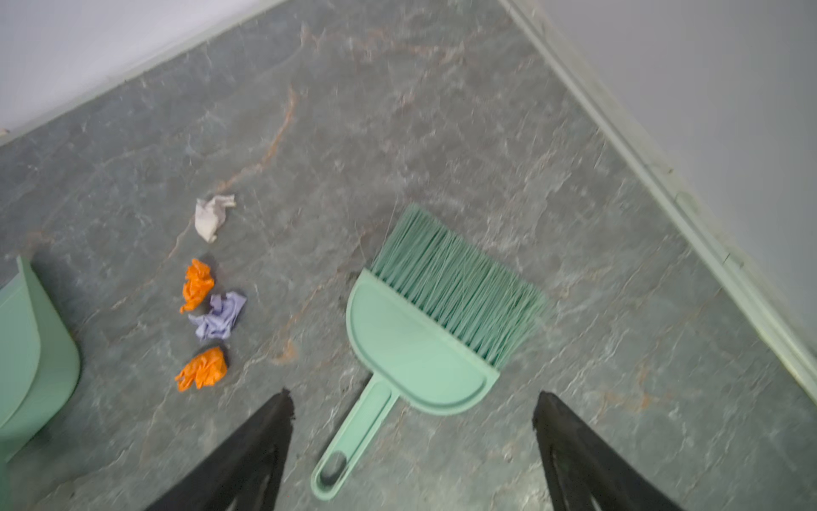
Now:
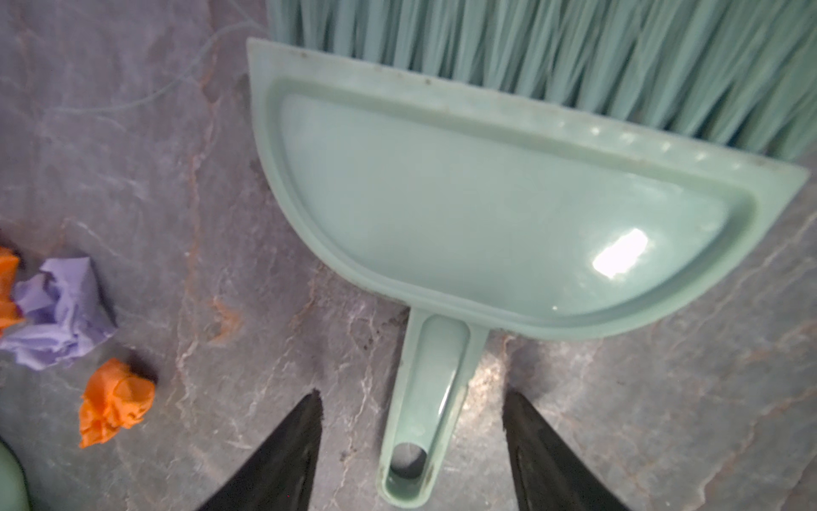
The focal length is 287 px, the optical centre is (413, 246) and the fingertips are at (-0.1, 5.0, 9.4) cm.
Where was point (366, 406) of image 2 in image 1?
[327, 425]
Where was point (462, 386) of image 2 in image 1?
[378, 423]
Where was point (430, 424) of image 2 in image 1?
[354, 444]
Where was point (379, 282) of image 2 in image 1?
[366, 359]
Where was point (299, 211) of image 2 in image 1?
[349, 322]
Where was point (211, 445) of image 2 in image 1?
[223, 423]
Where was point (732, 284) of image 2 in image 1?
[487, 415]
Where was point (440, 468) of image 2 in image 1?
[347, 476]
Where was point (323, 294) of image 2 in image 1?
[338, 357]
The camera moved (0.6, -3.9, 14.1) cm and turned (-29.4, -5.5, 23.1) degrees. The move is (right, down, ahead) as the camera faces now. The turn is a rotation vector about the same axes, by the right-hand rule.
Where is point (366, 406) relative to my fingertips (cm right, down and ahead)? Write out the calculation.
Match in image 1: (327, 425)
Lens distortion: small
Corrected for the turn = (327, 425) rotated by (29.4, 5.5, -23.1) degrees = (404, 271)
Parallax in y = 271 − 406 = -135 px
Pixels from centre = 271 − 246 = 25 px
Depth = (focal length × move down − pixels from centre × move ahead) / parallax = (287 × (-3.9) − 25 × 14.1) / (-135) = (-1119.3 − 352.5) / (-135) = -1471.8 / (-135) = 10.9 cm
Right of the camera ≈ -1.8 cm
Down from the camera ≈ 5.7 cm
From the fingertips = (right, down, depth) − fingertips = (-1.8, 5.7, 10.9) − (-0.1, 5.0, 9.4) = (-1.7, 0.7, 1.5) cm
Between the fingers? maybe
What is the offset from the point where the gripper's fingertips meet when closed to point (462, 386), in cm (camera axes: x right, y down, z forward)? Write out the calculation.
Match in image 1: (378, 423)
Lens distortion: small
Corrected for the turn = (378, 423) rotated by (29.4, 5.5, -23.1) degrees = (443, 255)
Parallax in y = 255 − 386 = -131 px
Pixels from centre = 255 − 246 = 9 px
Depth = (focal length × move down − pixels from centre × move ahead) / parallax = (287 × (-3.9) − 9 × 14.1) / (-131) = (-1119.3 − 126.9) / (-131) = -1246.2 / (-131) = 9.5 cm
Right of the camera ≈ 1.6 cm
Down from the camera ≈ 4.3 cm
From the fingertips = (right, down, depth) − fingertips = (1.6, 4.3, 9.5) − (-0.1, 5.0, 9.4) = (1.7, -0.7, 0.1) cm
Between the fingers? yes
